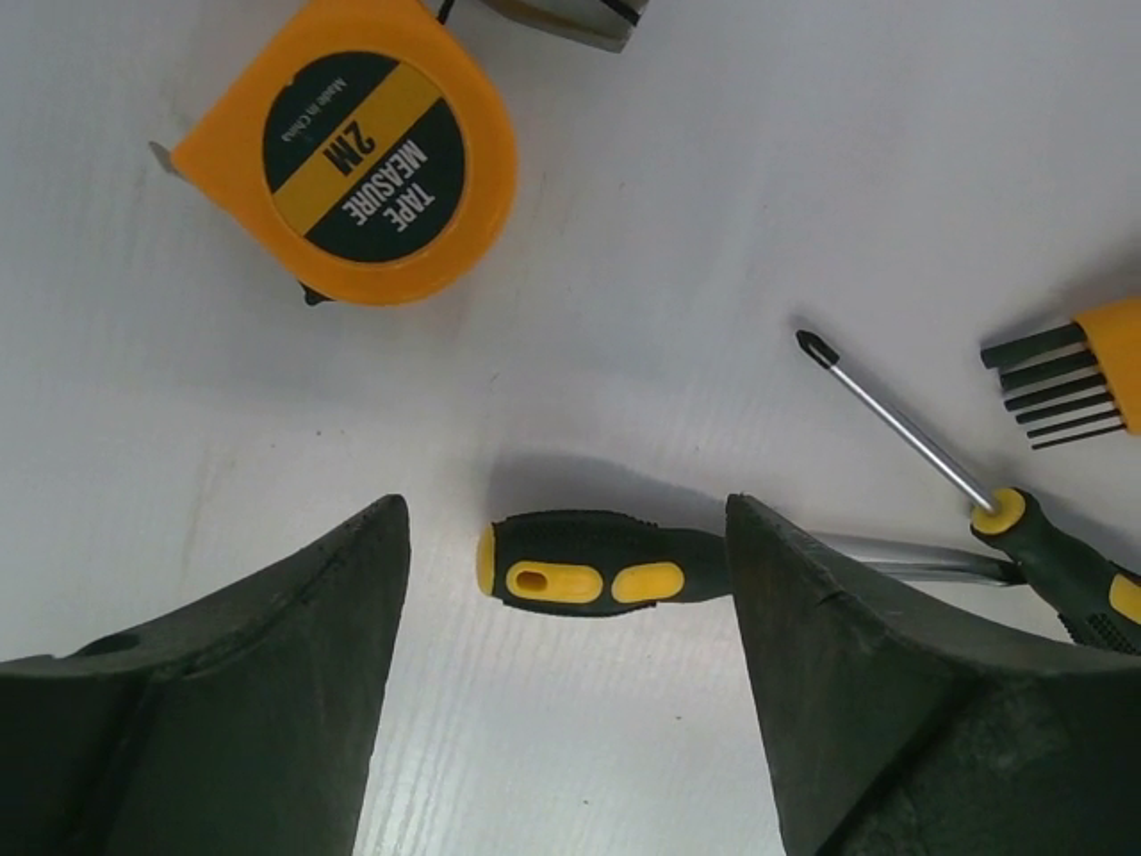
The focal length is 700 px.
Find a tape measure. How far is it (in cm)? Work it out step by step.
Position in the image: (359, 147)
Edge pixels: (277, 258), (463, 51)
Size in the image = sqrt((463 - 277)^2 + (258 - 51)^2) = 278 px
Real size: about 5.7 cm
Distance from the camera = focal length * real size / size in the image = 700 * 5.7 / 278 = 14.4 cm
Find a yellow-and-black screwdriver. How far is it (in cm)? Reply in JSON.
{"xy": [1095, 596], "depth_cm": 18.2}
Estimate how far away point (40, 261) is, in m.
0.159
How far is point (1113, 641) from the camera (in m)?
0.186
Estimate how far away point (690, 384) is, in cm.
17.8
